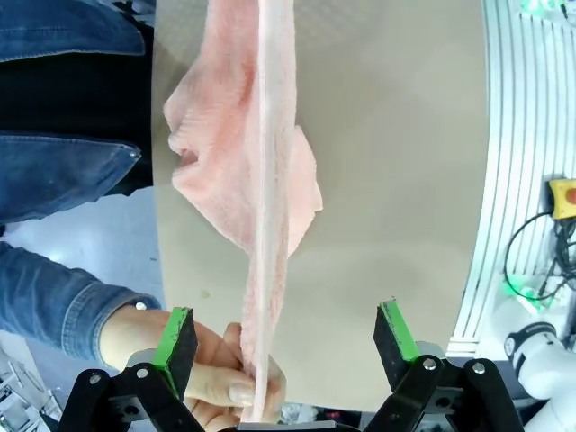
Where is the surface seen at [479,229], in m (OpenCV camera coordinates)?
(0.414, 0.019, 0.620)

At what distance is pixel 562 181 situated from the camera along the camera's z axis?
19.87 inches

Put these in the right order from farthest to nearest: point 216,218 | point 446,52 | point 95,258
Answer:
1. point 95,258
2. point 216,218
3. point 446,52

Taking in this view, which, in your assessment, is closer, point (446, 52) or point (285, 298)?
point (446, 52)

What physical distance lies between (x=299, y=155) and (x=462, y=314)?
1.779ft

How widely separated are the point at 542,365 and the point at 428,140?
469 mm

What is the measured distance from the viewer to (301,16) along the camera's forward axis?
46.6cm

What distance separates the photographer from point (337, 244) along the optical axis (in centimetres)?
55.3

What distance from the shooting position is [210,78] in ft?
1.546

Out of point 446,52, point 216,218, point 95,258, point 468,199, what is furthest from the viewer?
point 95,258

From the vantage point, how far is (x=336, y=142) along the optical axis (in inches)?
20.10

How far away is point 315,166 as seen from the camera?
0.510 m

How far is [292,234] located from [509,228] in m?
0.483

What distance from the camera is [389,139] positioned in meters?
0.490

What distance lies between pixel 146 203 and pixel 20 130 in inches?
54.75

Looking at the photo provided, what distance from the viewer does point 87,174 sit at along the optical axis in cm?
46.0

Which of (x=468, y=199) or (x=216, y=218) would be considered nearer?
(x=468, y=199)

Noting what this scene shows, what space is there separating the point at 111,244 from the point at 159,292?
42.4cm

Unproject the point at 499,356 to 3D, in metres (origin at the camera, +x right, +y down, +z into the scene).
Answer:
(0.541, 0.347, 0.659)

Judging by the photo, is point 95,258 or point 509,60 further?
point 95,258

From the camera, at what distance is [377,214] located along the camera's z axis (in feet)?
1.723

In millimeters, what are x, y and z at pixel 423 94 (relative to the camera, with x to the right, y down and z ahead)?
(215, -200, 458)

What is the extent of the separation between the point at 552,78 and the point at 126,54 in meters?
0.859
